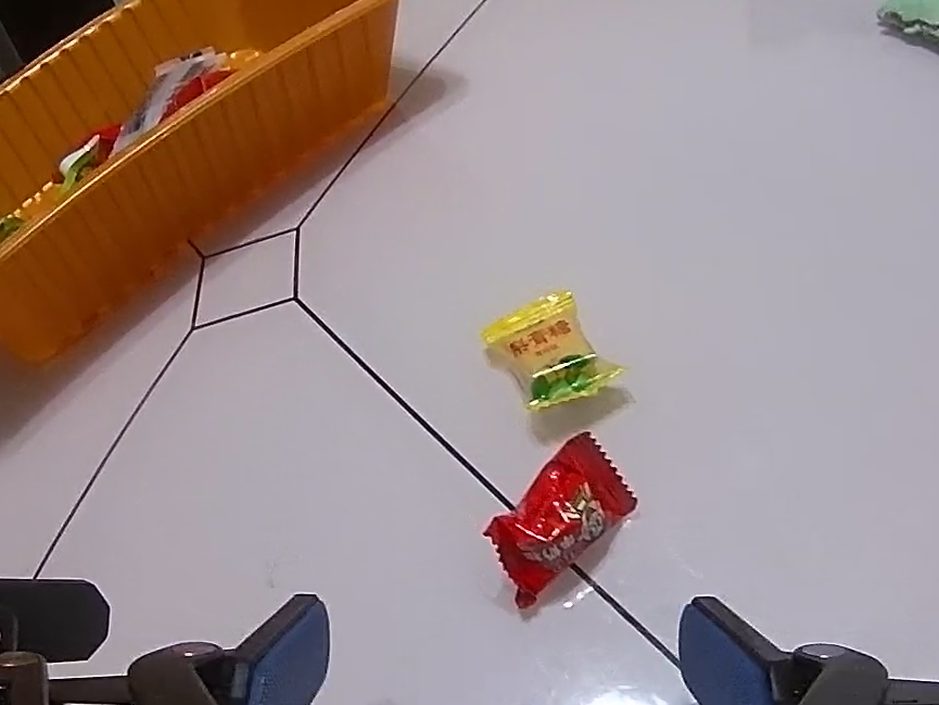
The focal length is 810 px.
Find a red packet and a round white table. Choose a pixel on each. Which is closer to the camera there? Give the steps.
Red packet: pixel (562, 519), depth ~ 20.1 cm
Round white table: pixel (832, 318), depth ~ 24.6 cm
Depths: 20.1 < 24.6
Closer to the camera: red packet
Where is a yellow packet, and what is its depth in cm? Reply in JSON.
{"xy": [552, 348], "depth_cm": 24.2}
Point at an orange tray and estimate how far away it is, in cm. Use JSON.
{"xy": [332, 68], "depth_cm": 33.3}
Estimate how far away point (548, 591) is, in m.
0.211
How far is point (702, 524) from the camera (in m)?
0.213
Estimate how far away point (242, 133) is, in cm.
31.8
